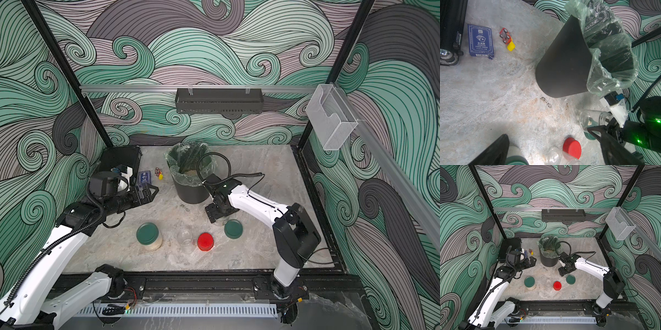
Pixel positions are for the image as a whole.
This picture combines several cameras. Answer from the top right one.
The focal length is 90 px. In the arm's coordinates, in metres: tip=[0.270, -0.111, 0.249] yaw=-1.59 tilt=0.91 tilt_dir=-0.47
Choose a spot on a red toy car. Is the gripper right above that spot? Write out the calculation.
Red toy car: at (505, 35)
Going straight down, the gripper lands at: (517, 123)
Gap right in the image ≈ -0.075 m
Gap up in the image ≈ 0.271 m
Image right, in the arm's axes = (cos(yaw), sin(yaw)) = (cos(-1.59), sin(-1.59)) = (-0.019, -1.000)
Image up, in the arm's axes = (-sin(yaw), cos(yaw)) = (1.000, -0.019)
Move = gap right * image right + gap up * image up = -0.075 * (-0.019, -1.000) + 0.271 * (1.000, -0.019) = (0.272, 0.070) m
Goal = tip + move = (0.270, -0.111) + (0.272, 0.070) = (0.542, -0.041) m
Distance to move = sqrt(0.272^2 + 0.070^2) = 0.281 m
Lined up (within 0.02 m)? 0.281 >= 0.02, so no
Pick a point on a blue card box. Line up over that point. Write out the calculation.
Blue card box: at (480, 40)
Going straight down, the gripper lands at: (517, 123)
Gap right in the image ≈ -0.136 m
Gap up in the image ≈ 0.225 m
Image right, in the arm's axes = (cos(yaw), sin(yaw)) = (cos(-1.59), sin(-1.59)) = (-0.019, -1.000)
Image up, in the arm's axes = (-sin(yaw), cos(yaw)) = (1.000, -0.019)
Move = gap right * image right + gap up * image up = -0.136 * (-0.019, -1.000) + 0.225 * (1.000, -0.019) = (0.228, 0.132) m
Goal = tip + move = (0.270, -0.111) + (0.228, 0.132) = (0.498, 0.021) m
Distance to move = sqrt(0.228^2 + 0.132^2) = 0.263 m
Lined up already (within 0.02 m)? 0.263 >= 0.02, so no
